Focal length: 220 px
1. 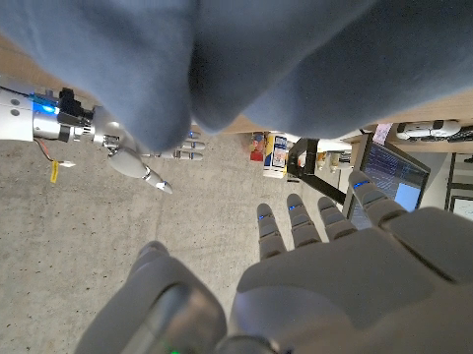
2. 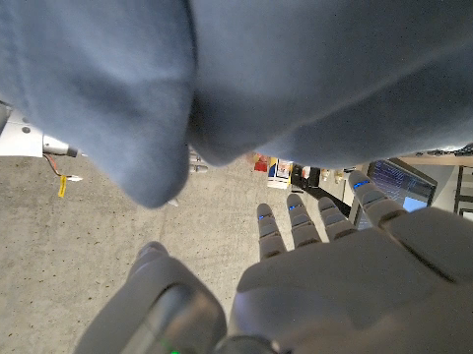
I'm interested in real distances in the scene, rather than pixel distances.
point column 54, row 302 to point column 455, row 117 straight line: 99.3 centimetres
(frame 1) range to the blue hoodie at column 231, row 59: 6.4 centimetres
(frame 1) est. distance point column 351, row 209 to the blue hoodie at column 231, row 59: 61.7 centimetres
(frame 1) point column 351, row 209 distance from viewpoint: 57.8 centimetres
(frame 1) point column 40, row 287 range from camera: 70.3 centimetres
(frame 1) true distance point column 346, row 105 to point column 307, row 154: 65.8 centimetres
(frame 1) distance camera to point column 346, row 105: 9.4 centimetres
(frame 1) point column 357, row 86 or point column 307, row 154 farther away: point column 307, row 154
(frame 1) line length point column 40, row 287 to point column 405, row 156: 123.8 centimetres
